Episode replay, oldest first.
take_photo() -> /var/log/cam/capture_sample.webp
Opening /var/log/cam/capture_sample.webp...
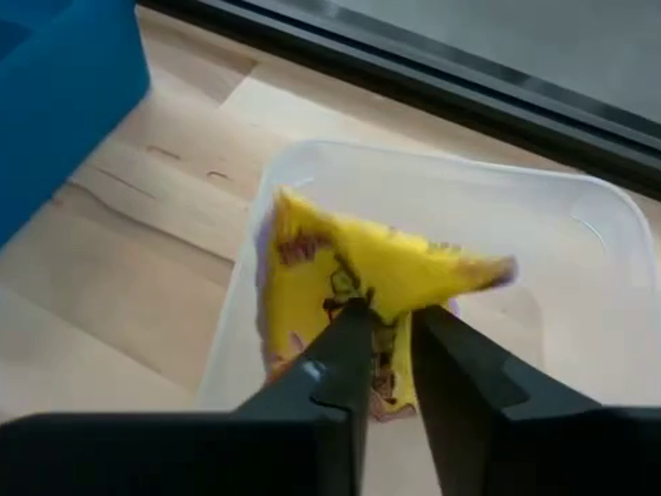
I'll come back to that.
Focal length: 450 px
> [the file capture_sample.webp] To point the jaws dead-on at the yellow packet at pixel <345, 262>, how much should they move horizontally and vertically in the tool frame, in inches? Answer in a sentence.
Adjust 0.5 inches left and 0.6 inches up.
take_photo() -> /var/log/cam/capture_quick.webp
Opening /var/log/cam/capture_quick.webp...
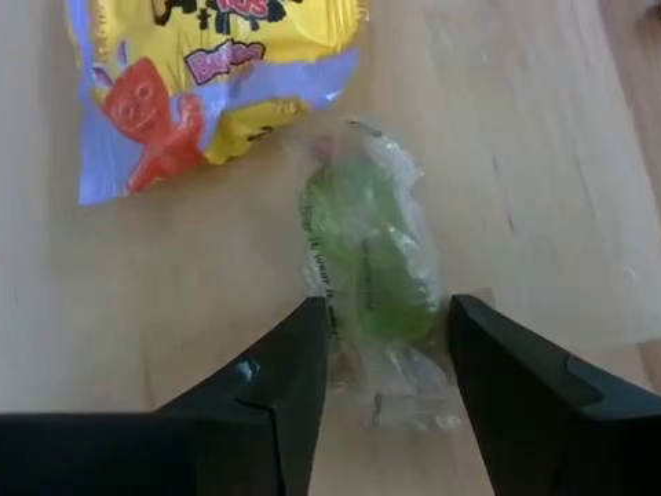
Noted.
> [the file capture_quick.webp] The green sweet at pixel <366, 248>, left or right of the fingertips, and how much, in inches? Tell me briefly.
Approximately 0.3 inches left.
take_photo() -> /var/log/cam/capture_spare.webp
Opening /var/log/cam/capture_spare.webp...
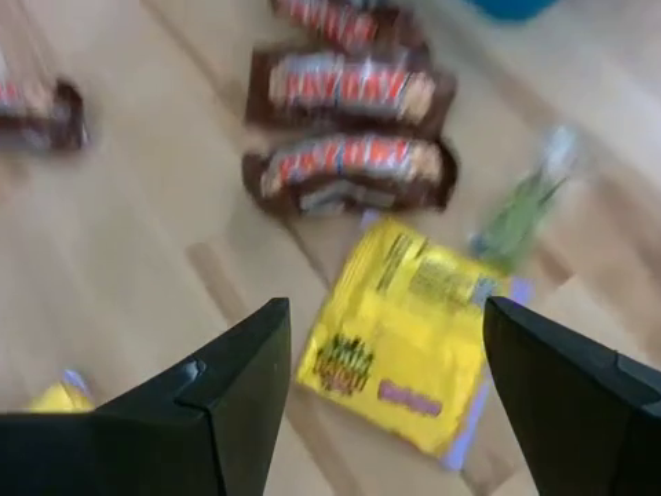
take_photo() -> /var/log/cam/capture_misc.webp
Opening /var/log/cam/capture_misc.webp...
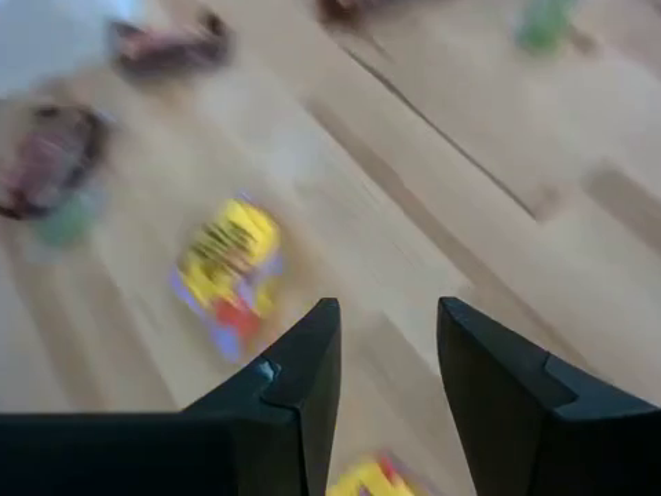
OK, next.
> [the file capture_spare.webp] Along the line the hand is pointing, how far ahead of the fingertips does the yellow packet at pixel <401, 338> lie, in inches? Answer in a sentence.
It's 2.3 inches.
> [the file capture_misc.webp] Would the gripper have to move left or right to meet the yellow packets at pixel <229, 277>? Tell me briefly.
Going by the photo, left.
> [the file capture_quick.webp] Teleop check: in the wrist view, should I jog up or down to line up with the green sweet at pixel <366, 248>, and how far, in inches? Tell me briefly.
0.8 inches up in the tool frame.
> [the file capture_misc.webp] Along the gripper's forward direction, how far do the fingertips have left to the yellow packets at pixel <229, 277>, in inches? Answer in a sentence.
It's 5.3 inches.
